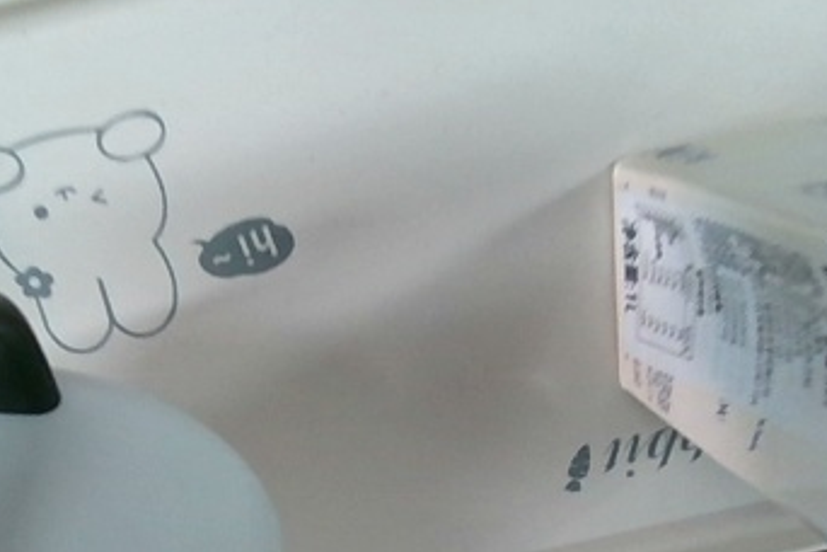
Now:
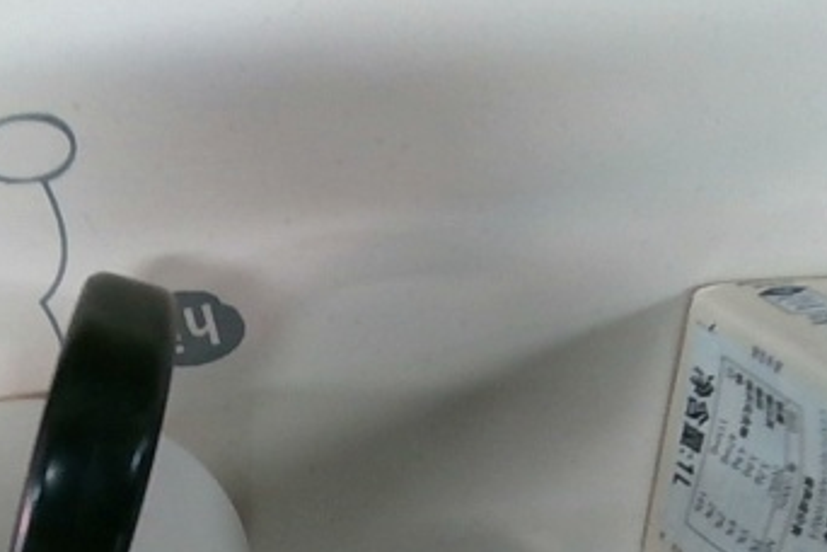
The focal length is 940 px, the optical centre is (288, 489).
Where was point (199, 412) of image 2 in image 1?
[269, 308]
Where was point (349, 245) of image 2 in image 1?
[357, 169]
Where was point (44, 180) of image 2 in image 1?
[147, 155]
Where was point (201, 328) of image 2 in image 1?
[264, 244]
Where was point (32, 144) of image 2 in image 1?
[137, 131]
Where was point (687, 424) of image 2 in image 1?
[627, 265]
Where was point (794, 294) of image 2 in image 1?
[681, 150]
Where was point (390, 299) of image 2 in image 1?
[392, 204]
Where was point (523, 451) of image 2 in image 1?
[511, 307]
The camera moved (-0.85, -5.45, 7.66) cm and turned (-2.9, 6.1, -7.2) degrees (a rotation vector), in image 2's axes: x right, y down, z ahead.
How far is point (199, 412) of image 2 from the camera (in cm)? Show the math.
Match in image 1: (269, 308)
Lens distortion: small
Corrected for the turn = (269, 308) rotated by (2.9, -6.1, 7.2) degrees = (194, 250)
Parallax in y = 250 - 412 = -162 px
Pixels from centre = 250 - 489 = -239 px
Depth = (focal length · move down - pixels from centre · move ahead) / parallax = (940 · (-5.45) - (-239) · 7.66) / (-162) = (-5123 - (-1830.74)) / (-162) = -3292.26 / (-162) = 20.3 cm
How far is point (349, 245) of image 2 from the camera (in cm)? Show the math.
Match in image 1: (357, 169)
Lens distortion: small
Corrected for the turn = (357, 169) rotated by (2.9, -6.1, 7.2) degrees = (301, 122)
Parallax in y = 122 - 245 = -123 px
Pixels from centre = 122 - 489 = -367 px
Depth = (focal length · move down - pixels from centre · move ahead) / parallax = (940 · (-5.45) - (-367) · 7.66) / (-123) = (-5123 - (-2811.22)) / (-123) = -2311.78 / (-123) = 18.8 cm
